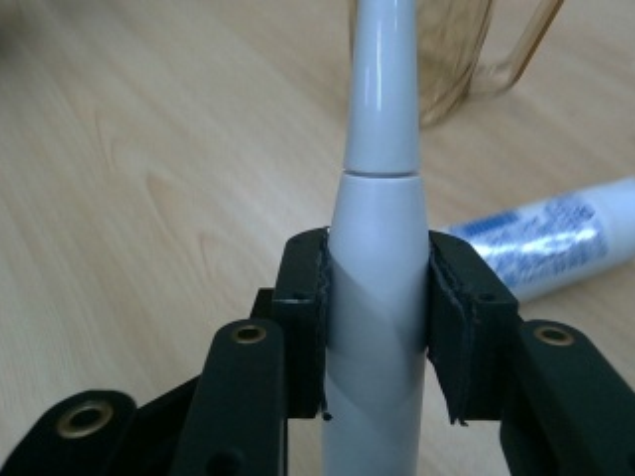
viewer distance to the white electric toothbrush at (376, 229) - 87 millimetres.
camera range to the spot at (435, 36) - 209 millimetres.
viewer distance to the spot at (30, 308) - 229 millimetres.
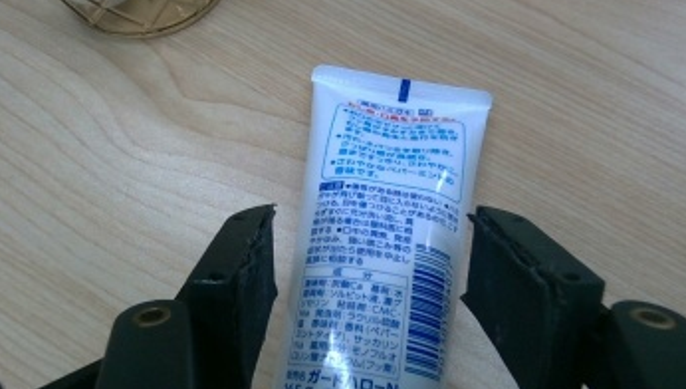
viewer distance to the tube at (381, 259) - 106 millimetres.
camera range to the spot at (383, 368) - 95 millimetres.
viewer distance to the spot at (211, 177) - 146 millimetres.
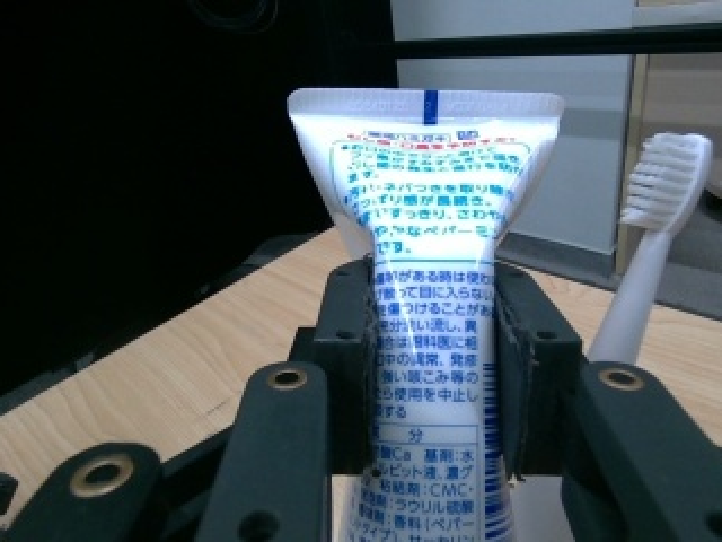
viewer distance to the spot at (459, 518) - 82 millimetres.
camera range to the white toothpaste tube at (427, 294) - 92 millimetres.
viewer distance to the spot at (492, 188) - 97 millimetres.
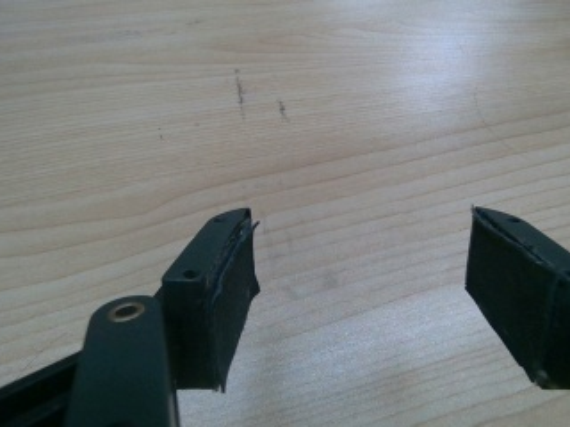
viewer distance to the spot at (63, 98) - 215 millimetres.
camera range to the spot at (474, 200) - 170 millimetres.
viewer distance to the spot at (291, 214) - 169 millimetres.
